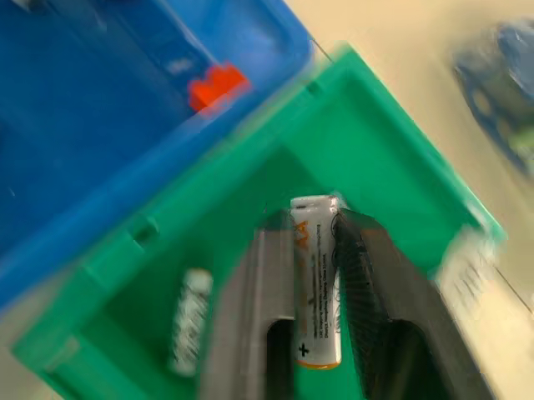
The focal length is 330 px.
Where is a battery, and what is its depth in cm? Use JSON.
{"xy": [314, 212], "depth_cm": 9.3}
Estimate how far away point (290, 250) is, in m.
0.07
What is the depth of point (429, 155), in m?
0.15
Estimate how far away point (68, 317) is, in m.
0.10
